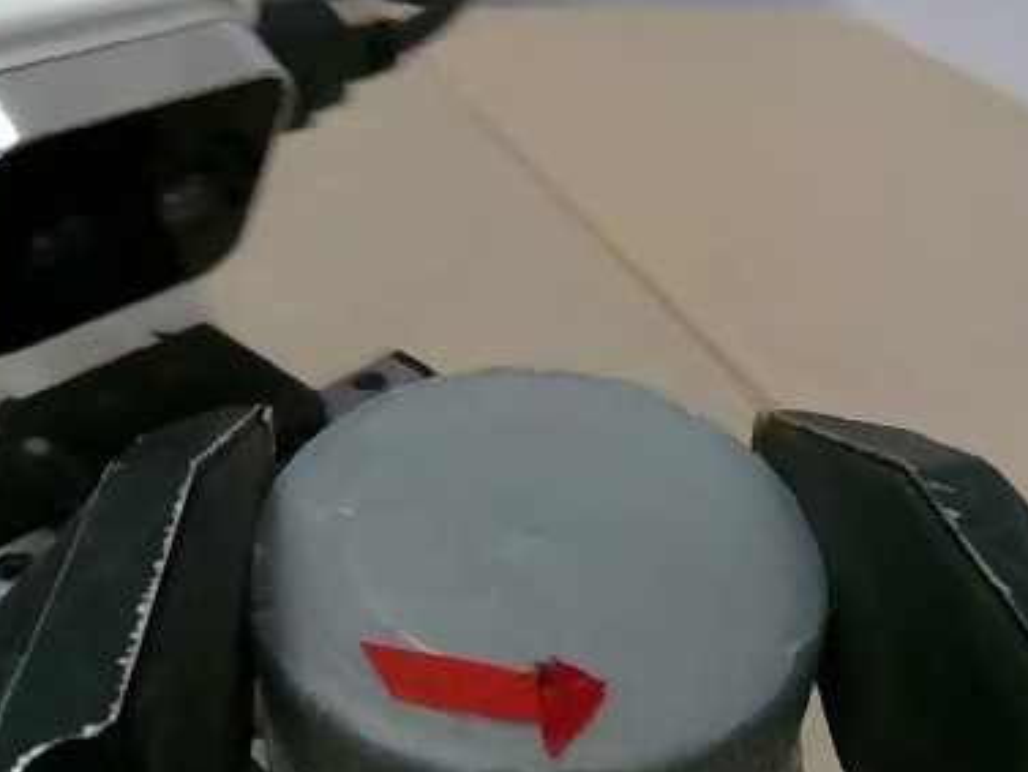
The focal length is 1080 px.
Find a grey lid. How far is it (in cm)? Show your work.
Position in the image: (505, 516)
Edges: (254, 596), (820, 637)
Size in pixels = √((820 − 254)² + (637 − 596)²) = 567 px
Real size ≈ 4.2 cm
Depth = focal length × real size ÷ size in pixels = 1080 × 4.2 ÷ 567 = 8.0 cm
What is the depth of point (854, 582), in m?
0.082
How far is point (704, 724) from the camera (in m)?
0.073
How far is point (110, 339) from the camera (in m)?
0.161
